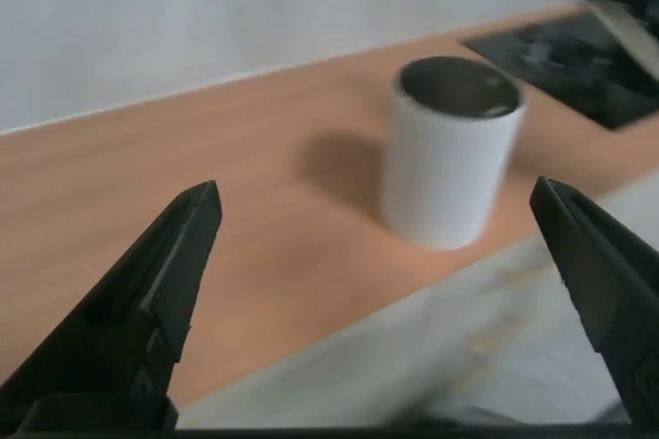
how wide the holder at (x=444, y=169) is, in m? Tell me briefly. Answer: The holder at (x=444, y=169) measures 0.143 meters across.
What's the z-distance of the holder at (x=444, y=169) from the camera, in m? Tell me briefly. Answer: The z-distance from the camera to the holder at (x=444, y=169) is 0.479 meters.
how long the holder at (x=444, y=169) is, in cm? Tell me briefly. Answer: The true length of the holder at (x=444, y=169), not its pixel size, is 24.8 centimeters.
